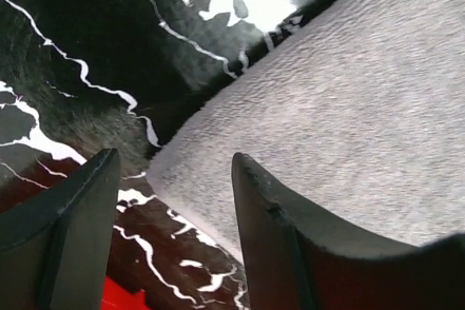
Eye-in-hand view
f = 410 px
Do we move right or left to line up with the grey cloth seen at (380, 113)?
From what I can see, right.
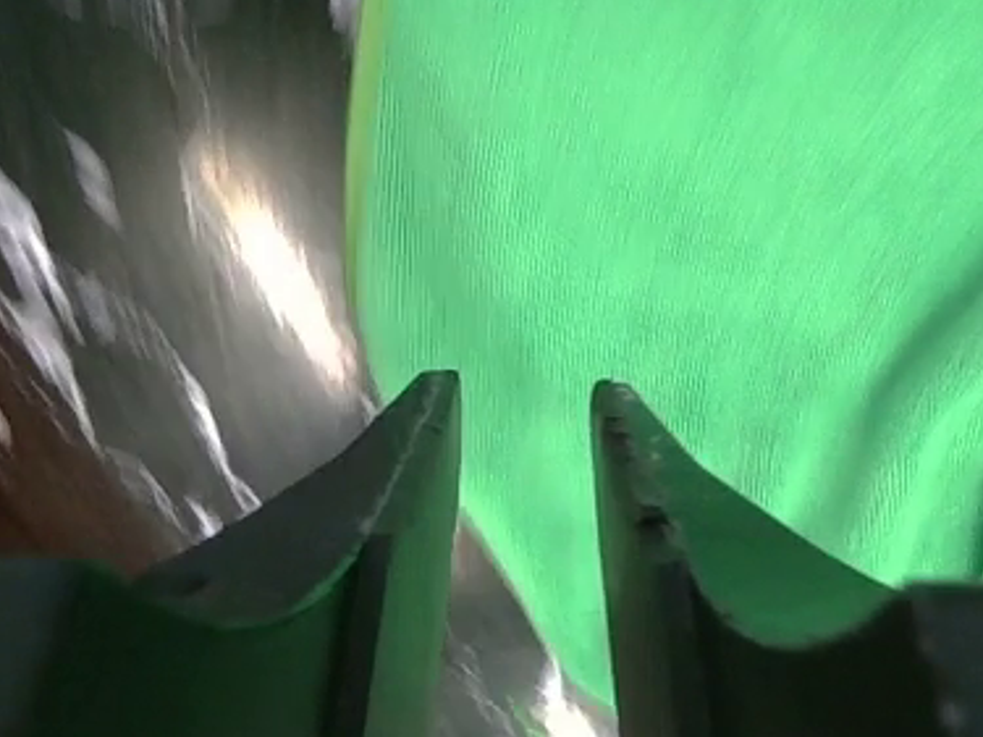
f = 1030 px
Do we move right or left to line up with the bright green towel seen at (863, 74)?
From what I can see, right.
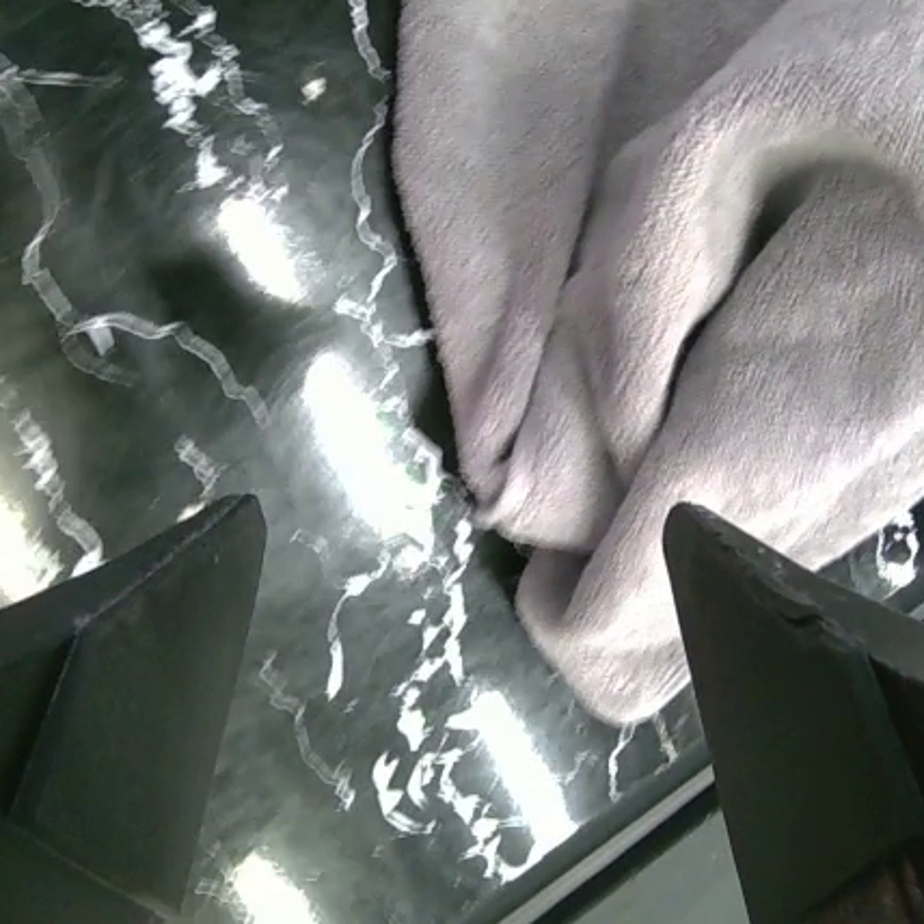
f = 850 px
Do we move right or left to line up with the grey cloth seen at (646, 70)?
From what I can see, right.
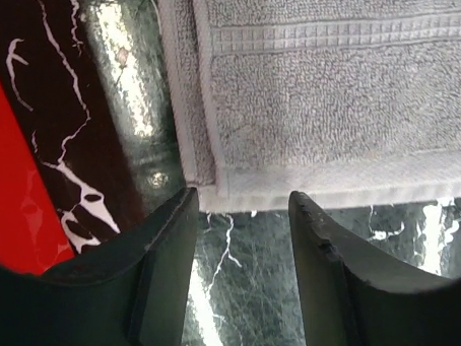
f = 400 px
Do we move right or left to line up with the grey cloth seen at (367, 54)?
From what I can see, right.
